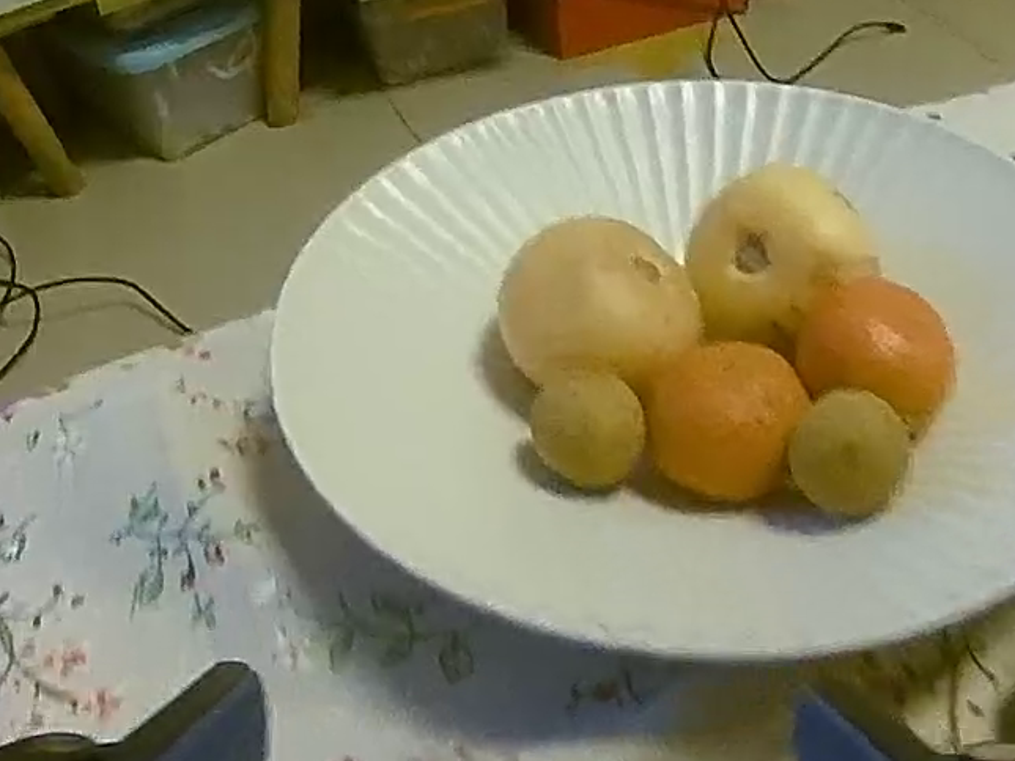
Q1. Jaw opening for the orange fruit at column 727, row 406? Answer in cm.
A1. Somewhere near 3.3 cm.

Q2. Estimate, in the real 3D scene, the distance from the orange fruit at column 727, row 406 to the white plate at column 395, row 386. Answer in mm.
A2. It's about 80 mm.

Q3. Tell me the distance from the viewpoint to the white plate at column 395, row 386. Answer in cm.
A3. Its depth is about 28.1 cm.

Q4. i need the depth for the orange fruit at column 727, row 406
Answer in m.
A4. The depth is 0.253 m.

